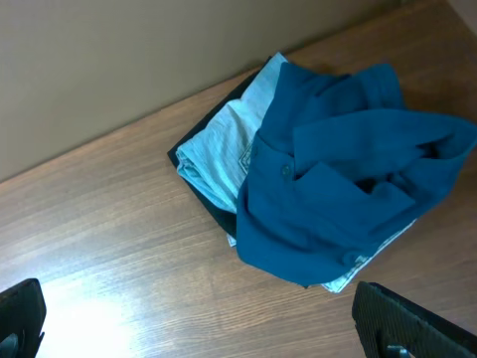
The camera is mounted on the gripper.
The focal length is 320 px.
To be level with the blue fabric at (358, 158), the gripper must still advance 23 centimetres.
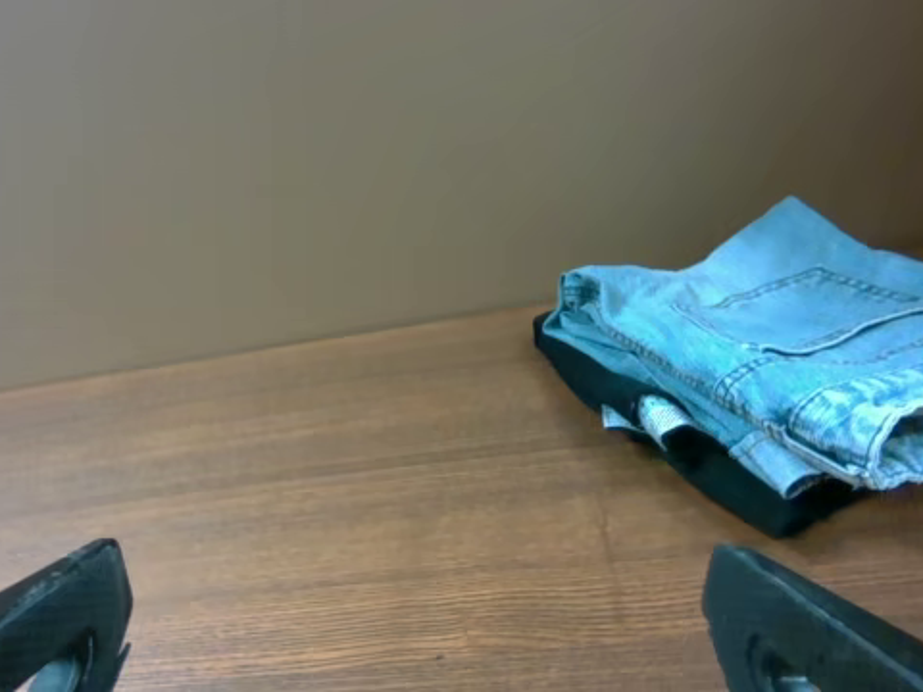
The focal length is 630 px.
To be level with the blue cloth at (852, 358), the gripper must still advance 22 centimetres.
